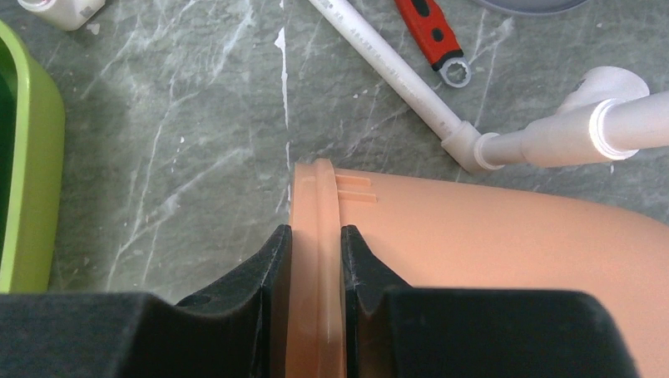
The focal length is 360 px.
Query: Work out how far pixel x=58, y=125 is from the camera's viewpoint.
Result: 313 millimetres
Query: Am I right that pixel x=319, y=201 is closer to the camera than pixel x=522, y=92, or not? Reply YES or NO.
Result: YES
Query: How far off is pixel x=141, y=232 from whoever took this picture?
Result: 341 millimetres
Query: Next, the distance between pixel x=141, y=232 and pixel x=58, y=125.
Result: 117 millimetres
